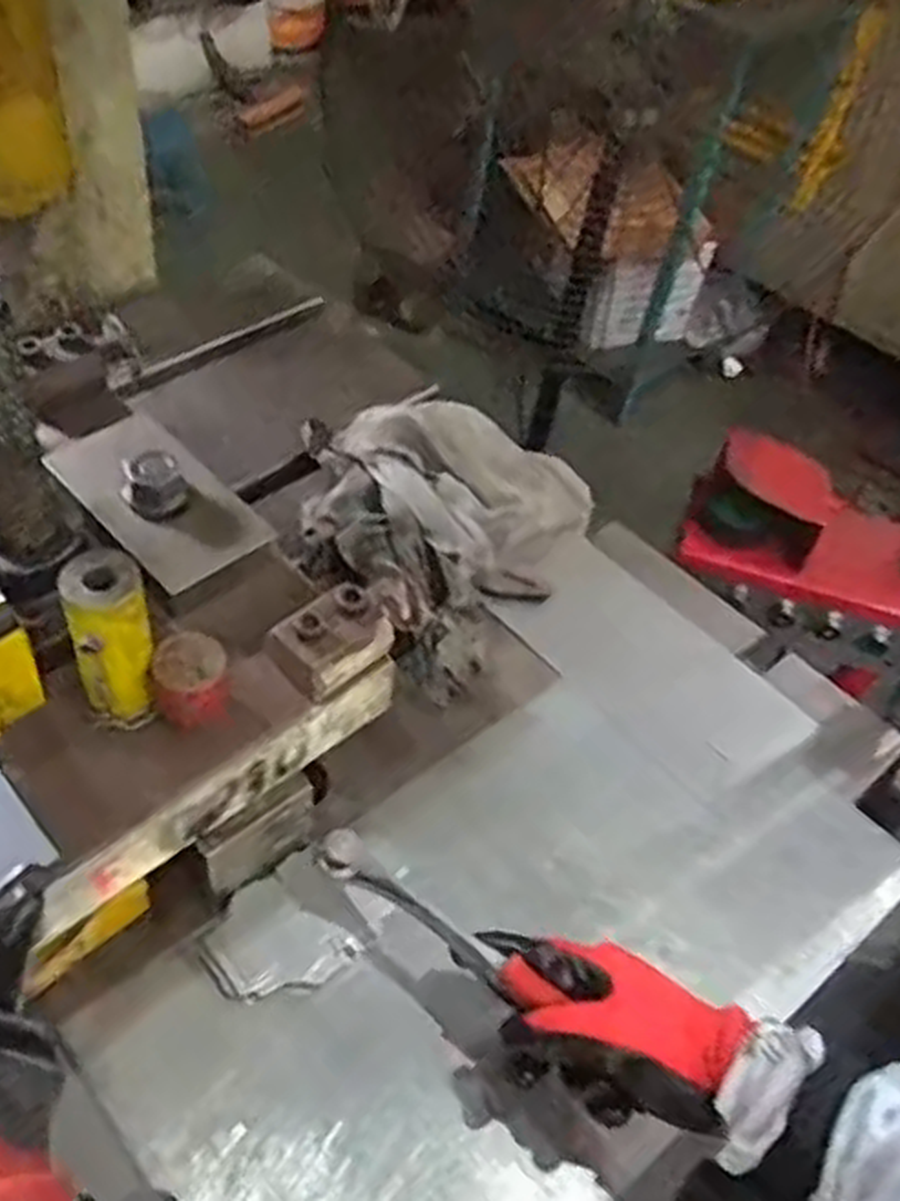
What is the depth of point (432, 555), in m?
0.780
